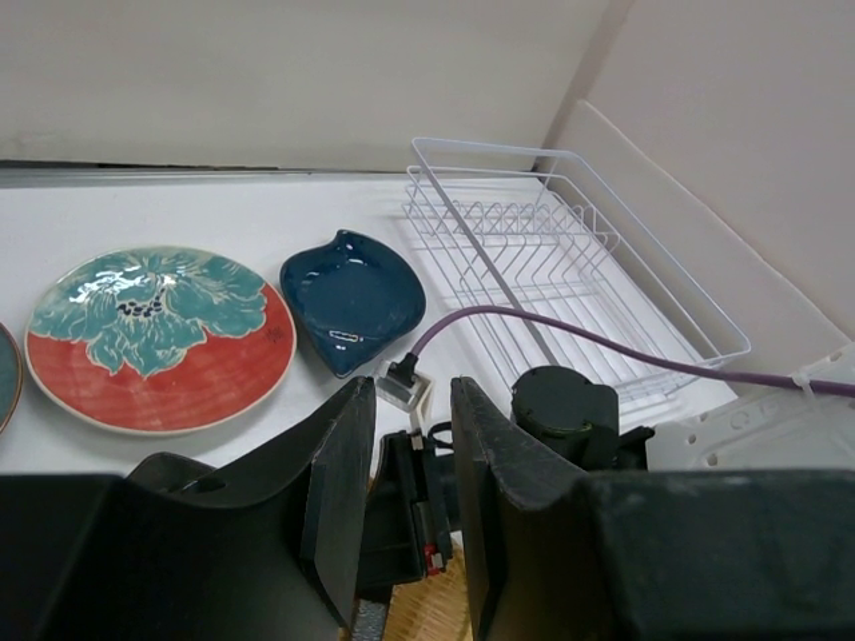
> From the wrist camera view, how far is the floral plate at (155,341) from the fingertips in inches? Number only.
15.6
> Relative to the gripper, is the teal plate at (10,357) on the left?
yes
> Give me the depth of the teal plate at (10,357). Use inches. Number only.
15.5
